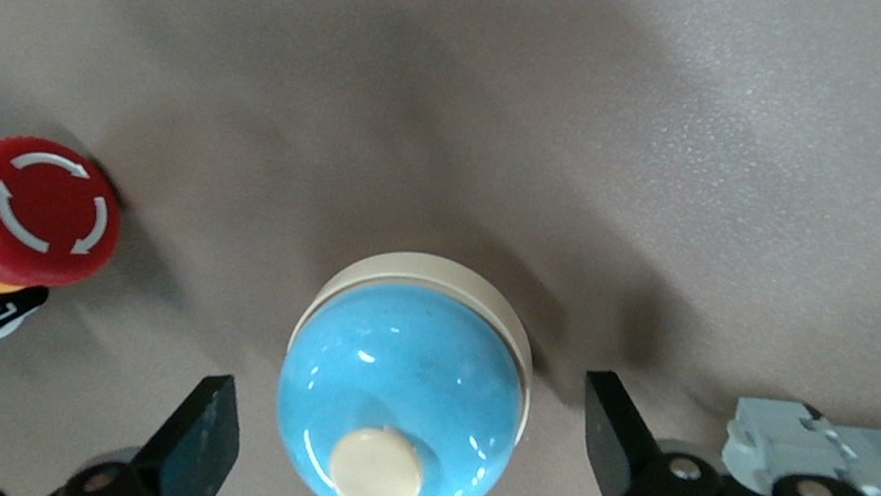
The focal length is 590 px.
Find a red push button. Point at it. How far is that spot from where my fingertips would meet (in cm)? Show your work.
Where the fingertips would meet: at (411, 383), depth ≈ 16.4 cm
Red push button: at (35, 212), depth ≈ 13.7 cm
Ahead = object depth - fingertip depth = 13.7 - 16.4 = -2.7 cm
Right of the fingertips ≈ -8.6 cm
Down from the fingertips ≈ -4.9 cm
Distance = √(ahead² + right² + down²) = √((-2.7)² + (-8.6)² + (-4.9)²) = 10.3 cm
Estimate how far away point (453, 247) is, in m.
0.149
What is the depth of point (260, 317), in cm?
16.1
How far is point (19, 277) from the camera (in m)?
0.132
